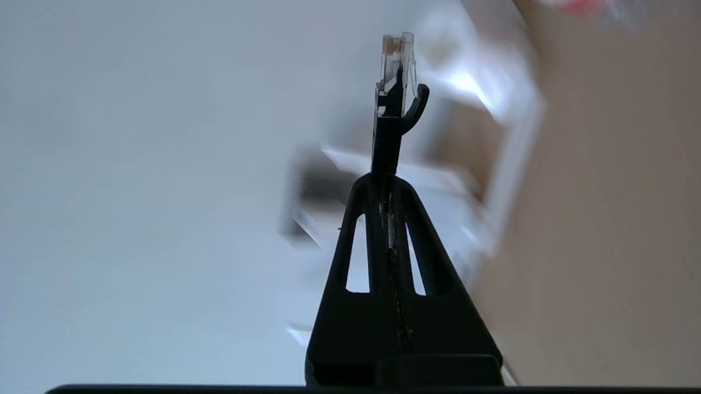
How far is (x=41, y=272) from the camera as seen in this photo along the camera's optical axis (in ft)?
1.103

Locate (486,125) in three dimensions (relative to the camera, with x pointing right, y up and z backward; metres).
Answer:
(0.154, 0.085, -0.402)

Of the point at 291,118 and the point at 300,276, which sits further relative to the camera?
the point at 300,276

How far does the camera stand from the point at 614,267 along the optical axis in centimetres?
29.2

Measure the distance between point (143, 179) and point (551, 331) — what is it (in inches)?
16.39

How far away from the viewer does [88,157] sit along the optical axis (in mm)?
318

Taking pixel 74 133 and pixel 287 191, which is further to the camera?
pixel 287 191

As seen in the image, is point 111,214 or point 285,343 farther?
point 285,343

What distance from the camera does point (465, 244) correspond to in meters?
0.393

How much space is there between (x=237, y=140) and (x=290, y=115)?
0.200 ft

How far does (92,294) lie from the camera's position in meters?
0.362

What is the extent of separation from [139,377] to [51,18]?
0.380m

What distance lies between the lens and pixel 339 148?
412 mm

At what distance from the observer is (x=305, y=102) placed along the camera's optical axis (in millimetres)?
381

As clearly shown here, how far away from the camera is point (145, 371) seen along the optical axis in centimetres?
41.7

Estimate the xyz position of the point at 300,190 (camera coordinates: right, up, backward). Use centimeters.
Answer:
(-5.7, 1.3, -41.5)

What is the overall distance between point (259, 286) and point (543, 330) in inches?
12.37
